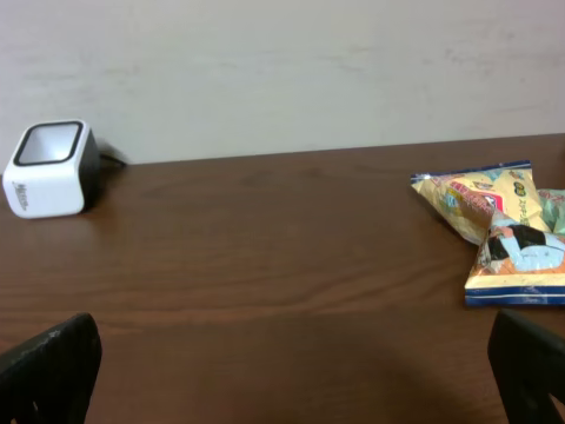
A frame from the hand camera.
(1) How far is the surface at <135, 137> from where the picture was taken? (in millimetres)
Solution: approx. 586 mm
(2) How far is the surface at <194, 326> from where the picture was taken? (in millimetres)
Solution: approx. 317 mm
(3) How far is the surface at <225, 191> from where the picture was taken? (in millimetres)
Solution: approx. 513 mm
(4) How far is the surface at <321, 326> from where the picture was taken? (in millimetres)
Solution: approx. 308 mm
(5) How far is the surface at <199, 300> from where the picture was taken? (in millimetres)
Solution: approx. 342 mm
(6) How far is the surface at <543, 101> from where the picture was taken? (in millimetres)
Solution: approx. 598 mm
